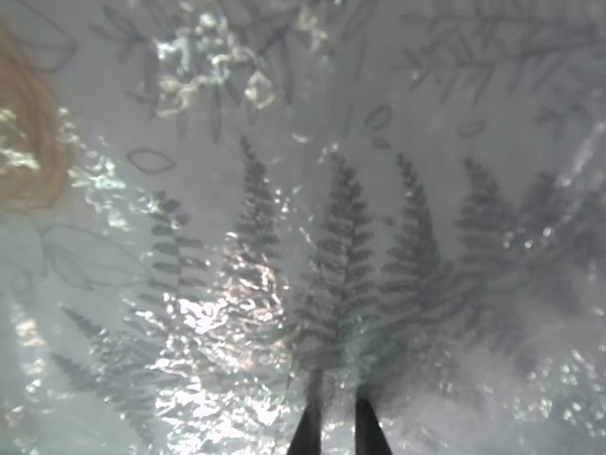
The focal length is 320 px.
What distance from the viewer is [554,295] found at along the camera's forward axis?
66mm

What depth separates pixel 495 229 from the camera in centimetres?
6.2

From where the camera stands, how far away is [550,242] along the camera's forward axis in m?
0.062

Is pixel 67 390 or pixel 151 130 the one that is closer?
pixel 151 130

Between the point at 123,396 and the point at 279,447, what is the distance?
0.166 ft

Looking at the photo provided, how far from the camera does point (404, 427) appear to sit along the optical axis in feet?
0.293

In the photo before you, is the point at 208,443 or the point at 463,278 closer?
the point at 463,278

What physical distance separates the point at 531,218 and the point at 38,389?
14.6 cm

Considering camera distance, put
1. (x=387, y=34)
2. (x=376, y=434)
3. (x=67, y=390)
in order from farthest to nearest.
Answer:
(x=67, y=390) > (x=376, y=434) > (x=387, y=34)

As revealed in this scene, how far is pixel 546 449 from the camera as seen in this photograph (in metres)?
0.088

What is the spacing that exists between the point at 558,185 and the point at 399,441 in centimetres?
7.9

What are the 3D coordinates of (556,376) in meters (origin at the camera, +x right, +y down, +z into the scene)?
(0.066, 0.036, 0.075)

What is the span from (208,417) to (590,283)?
10.8 cm

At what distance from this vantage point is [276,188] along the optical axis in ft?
0.217

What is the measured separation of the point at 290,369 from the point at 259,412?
21mm

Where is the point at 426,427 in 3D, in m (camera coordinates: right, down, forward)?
(0.036, 0.054, 0.088)

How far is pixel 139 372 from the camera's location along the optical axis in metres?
0.096

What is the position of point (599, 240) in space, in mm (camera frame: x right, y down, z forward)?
(62, 3, 61)

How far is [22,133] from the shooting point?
0.070 metres

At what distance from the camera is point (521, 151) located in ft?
0.184

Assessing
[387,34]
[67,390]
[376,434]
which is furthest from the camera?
[67,390]

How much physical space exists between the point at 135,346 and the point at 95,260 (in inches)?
1.01
